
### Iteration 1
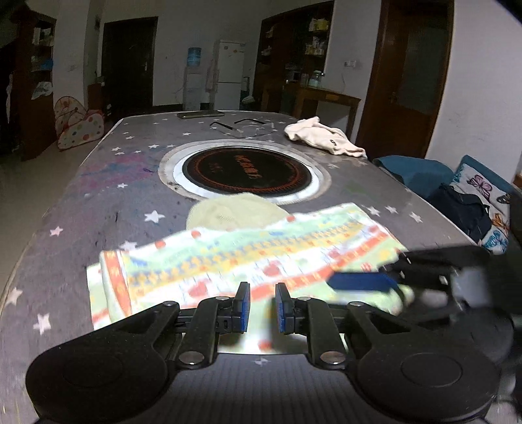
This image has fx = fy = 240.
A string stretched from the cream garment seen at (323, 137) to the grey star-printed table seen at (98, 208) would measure 52.9 centimetres.
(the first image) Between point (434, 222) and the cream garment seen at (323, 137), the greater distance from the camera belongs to the cream garment seen at (323, 137).

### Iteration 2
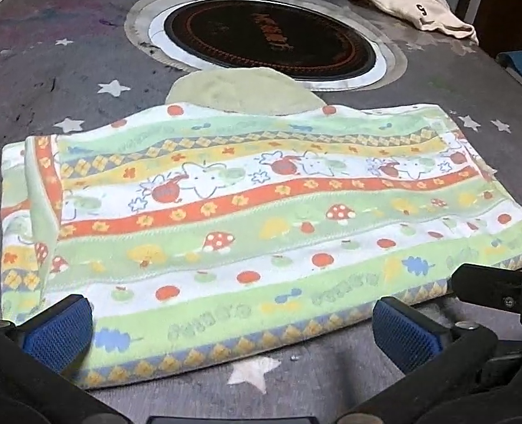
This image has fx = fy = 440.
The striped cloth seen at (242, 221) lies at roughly 21.1 centimetres from the camera.
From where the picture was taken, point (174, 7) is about 48.1 centimetres away.
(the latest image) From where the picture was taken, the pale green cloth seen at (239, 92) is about 30.4 centimetres away.
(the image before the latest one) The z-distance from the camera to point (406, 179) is 105.8 centimetres.
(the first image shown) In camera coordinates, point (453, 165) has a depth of 135.6 centimetres.
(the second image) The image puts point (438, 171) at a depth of 28.2 centimetres.
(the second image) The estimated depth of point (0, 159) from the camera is 24.3 centimetres.
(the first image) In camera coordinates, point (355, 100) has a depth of 215.0 centimetres.
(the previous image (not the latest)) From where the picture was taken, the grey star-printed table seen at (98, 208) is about 27.5 centimetres away.
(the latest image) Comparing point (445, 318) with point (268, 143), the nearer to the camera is point (445, 318).
